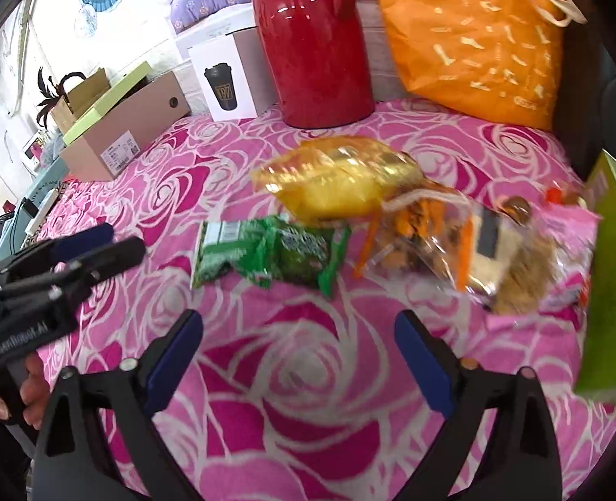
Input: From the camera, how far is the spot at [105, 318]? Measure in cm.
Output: Depth: 17.9 centimeters.
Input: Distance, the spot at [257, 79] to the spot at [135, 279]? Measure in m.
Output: It comes to 0.318 meters.
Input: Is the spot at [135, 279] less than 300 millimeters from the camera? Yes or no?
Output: yes
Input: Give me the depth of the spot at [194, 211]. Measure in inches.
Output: Maybe 9.0 inches.
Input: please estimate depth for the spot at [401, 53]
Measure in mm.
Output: Around 184 millimeters.
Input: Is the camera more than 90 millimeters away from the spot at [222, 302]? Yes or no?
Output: yes
